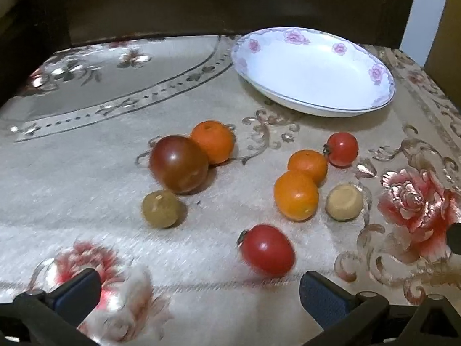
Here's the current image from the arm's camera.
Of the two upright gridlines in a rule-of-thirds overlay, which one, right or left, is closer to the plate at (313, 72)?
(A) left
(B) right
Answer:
(B) right
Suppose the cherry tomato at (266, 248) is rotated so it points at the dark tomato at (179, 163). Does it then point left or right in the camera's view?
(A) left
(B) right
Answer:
(A) left
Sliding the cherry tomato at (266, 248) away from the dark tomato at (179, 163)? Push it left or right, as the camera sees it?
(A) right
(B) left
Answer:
(A) right
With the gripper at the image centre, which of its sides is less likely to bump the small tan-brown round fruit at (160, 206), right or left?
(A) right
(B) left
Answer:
(A) right
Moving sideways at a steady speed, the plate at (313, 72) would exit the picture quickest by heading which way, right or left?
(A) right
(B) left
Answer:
(A) right
